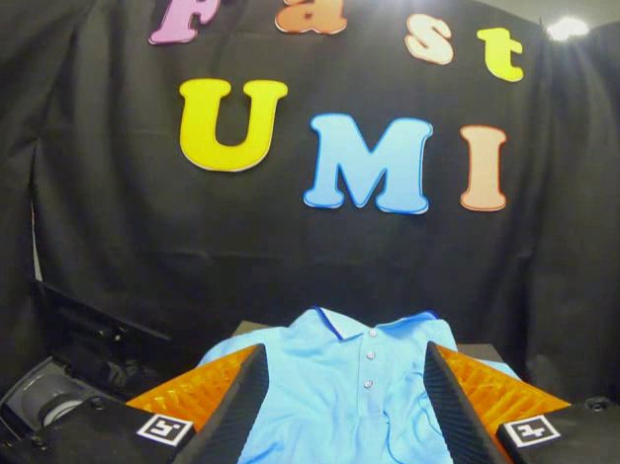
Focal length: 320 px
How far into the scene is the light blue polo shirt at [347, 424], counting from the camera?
0.246 meters.
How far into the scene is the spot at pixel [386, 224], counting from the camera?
0.903 meters.
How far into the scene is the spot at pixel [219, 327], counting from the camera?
0.951 meters.
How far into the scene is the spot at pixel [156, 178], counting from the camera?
0.869 meters.
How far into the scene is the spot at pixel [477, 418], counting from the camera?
0.076 meters.
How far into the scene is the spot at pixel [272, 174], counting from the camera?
0.903 meters.
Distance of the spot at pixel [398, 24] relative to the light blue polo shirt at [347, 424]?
1.146 meters.
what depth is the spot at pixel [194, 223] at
0.910 meters.
